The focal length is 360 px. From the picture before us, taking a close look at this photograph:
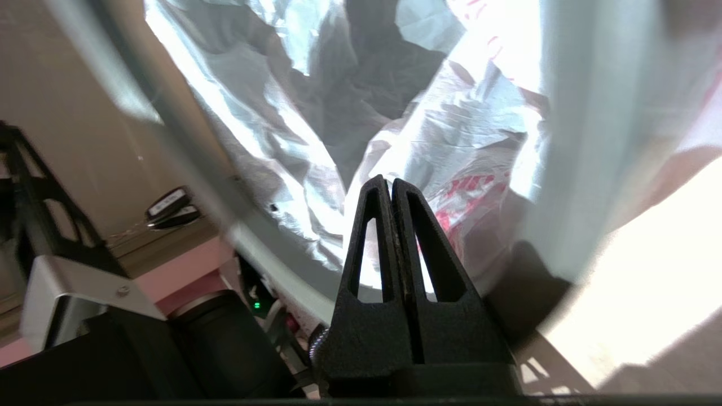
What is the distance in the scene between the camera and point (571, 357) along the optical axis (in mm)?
455

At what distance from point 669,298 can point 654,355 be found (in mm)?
82

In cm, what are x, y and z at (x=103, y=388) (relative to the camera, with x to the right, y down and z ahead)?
(-22.3, 15.8, 31.1)

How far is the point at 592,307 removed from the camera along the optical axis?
40.0 cm

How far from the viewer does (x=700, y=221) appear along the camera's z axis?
0.926 feet

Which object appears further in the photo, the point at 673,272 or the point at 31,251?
the point at 31,251

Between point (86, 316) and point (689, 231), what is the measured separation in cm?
55.2

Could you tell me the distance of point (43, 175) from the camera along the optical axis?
421 mm

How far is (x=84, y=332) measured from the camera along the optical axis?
34.9cm

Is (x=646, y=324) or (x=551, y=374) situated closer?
(x=646, y=324)

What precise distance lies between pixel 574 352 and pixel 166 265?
1.007 m

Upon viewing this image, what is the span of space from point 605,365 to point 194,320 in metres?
0.483

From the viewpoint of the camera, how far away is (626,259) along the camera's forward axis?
34.4 centimetres

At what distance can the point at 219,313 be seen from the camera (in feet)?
1.445

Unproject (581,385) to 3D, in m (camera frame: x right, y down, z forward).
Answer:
(0.285, 0.235, 0.466)

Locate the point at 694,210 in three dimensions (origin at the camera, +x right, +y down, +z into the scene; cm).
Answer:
(26.2, 0.4, 28.2)

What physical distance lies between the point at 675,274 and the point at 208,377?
46.2cm

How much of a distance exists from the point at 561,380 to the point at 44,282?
62.1 cm

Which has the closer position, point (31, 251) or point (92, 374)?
point (92, 374)

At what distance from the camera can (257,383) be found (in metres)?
0.411

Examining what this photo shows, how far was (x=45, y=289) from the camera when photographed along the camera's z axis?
35.8 cm
